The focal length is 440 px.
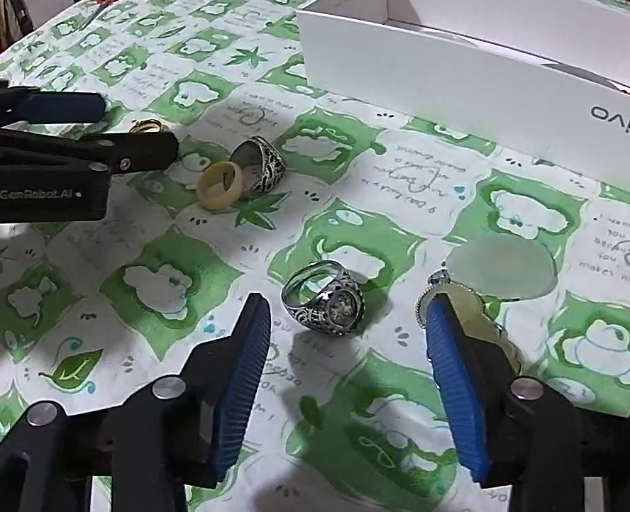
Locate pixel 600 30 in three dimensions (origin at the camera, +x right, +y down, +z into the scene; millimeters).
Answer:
(157, -120, 178)

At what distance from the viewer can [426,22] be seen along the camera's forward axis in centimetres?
24.7

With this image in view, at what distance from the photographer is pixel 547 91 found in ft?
0.478

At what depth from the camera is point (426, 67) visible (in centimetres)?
17.3

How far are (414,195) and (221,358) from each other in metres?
0.108

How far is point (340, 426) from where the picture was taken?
12.0 centimetres

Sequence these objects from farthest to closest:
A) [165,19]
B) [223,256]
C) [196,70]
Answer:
[165,19] > [196,70] > [223,256]

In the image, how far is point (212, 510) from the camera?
10.9 cm

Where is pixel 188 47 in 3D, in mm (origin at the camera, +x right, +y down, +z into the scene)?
(-92, -144, 273)

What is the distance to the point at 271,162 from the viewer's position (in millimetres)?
177

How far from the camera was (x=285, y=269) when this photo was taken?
15.6cm

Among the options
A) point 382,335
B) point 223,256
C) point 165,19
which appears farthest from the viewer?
point 165,19

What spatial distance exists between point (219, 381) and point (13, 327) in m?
0.130

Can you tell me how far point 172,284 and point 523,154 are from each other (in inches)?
6.21

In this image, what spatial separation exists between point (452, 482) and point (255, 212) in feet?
0.401

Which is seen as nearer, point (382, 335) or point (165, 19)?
point (382, 335)

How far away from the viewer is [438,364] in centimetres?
10.4

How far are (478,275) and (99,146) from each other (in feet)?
0.491

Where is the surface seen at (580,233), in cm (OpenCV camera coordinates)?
(10.1, -0.6, 14.5)

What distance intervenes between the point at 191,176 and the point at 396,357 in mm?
124

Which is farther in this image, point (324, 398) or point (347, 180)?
point (347, 180)

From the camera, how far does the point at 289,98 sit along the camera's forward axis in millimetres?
220
